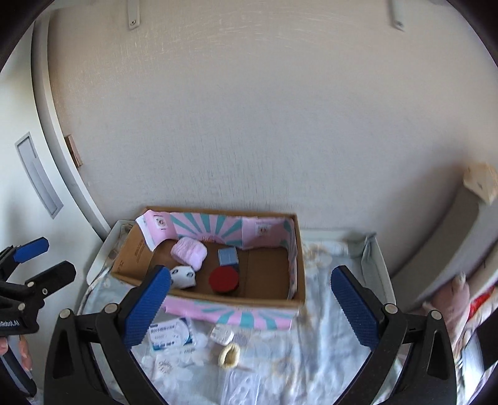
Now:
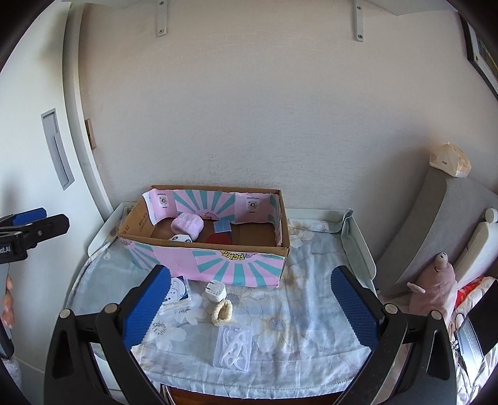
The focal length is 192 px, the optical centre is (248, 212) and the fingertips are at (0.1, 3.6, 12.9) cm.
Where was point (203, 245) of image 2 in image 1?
[206, 297]
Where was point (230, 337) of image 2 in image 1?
[237, 380]
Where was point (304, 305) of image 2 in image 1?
[316, 348]
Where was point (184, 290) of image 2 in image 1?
[188, 334]
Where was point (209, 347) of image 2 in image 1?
[216, 387]
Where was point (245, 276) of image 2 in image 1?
[254, 319]
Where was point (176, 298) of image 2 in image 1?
[180, 342]
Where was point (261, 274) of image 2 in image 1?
[271, 318]
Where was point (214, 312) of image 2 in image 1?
[220, 356]
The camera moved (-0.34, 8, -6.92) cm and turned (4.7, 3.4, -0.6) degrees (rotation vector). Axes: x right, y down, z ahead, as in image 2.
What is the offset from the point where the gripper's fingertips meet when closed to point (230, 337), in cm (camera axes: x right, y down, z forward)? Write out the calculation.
In image 1: (237, 380)
Lens distortion: too large to triangulate
Depth: about 26.2 cm
Right of the camera: about -2.9 cm
Down from the camera: about 20.2 cm
Offset = (right, down, depth) - fingertips = (-2.9, 20.2, 26.2) - (0.1, 3.6, 12.9) = (-3.0, 16.6, 13.3) cm
If I closed now, would that point be between the fingertips? no
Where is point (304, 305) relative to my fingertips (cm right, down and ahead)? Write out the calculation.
In image 1: (316, 348)
Lens distortion: too large to triangulate
Depth: about 30.3 cm
Right of the camera: about 10.0 cm
Down from the camera: about 16.6 cm
Offset = (right, down, depth) - fingertips = (10.0, 16.6, 30.3) - (0.1, 3.6, 12.9) = (9.9, 13.0, 17.4) cm
If I closed now, would that point be between the fingertips? no
